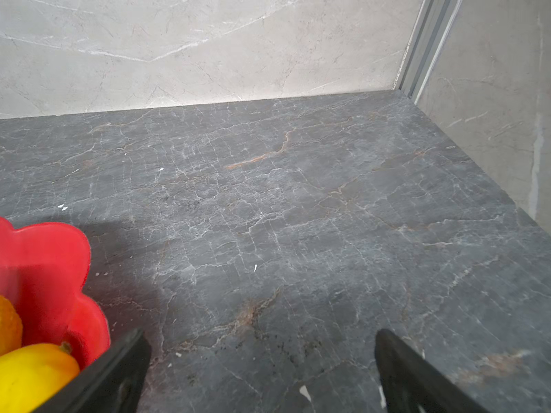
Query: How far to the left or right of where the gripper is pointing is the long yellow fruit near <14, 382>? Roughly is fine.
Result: left by 12cm
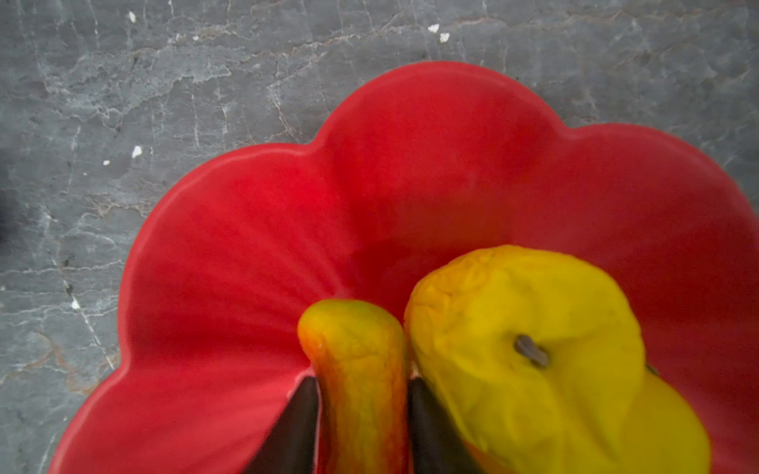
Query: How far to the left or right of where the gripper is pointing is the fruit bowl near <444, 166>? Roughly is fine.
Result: right by 3cm
